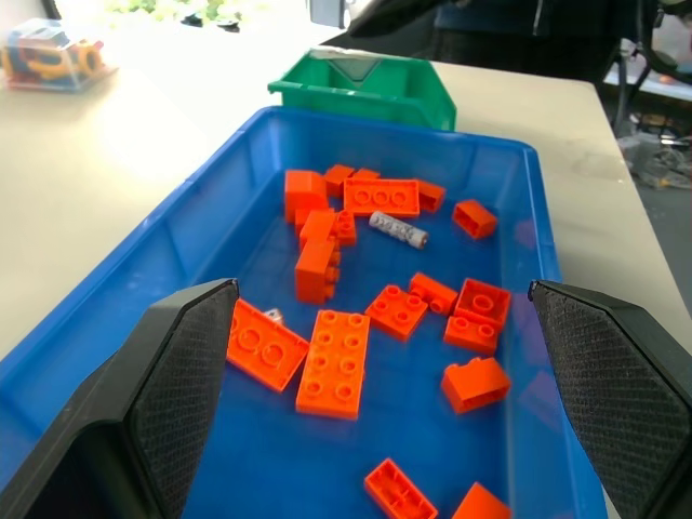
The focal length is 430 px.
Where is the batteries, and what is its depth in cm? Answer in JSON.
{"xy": [399, 230], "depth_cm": 31.2}
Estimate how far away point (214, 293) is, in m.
0.088
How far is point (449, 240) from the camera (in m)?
0.324
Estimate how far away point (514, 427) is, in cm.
20.7
